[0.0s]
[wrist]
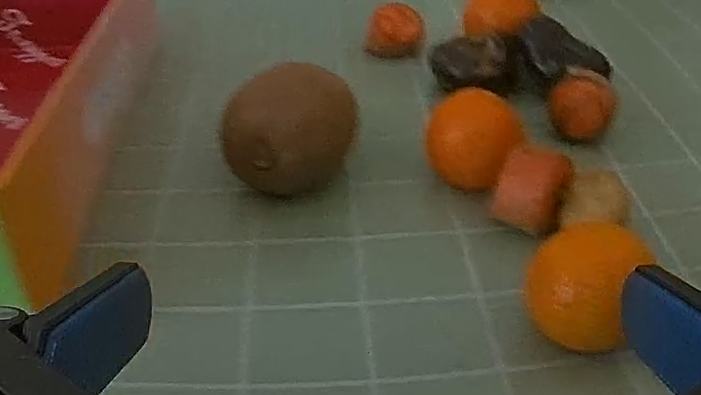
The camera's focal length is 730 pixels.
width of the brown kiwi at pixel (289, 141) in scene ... 4.9 centimeters.
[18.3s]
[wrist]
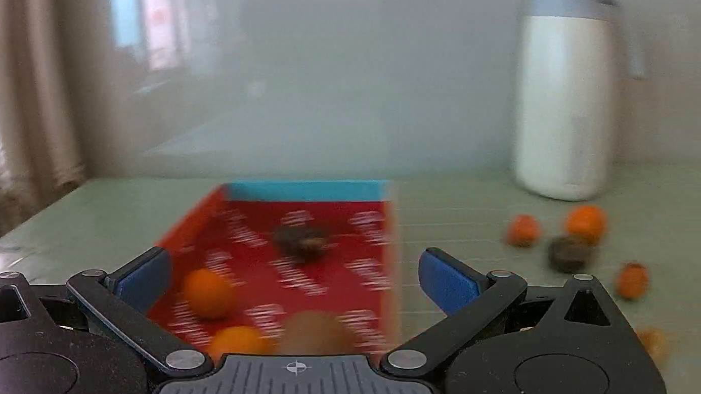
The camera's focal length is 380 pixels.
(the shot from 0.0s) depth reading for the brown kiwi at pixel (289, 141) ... 25.6 centimeters.
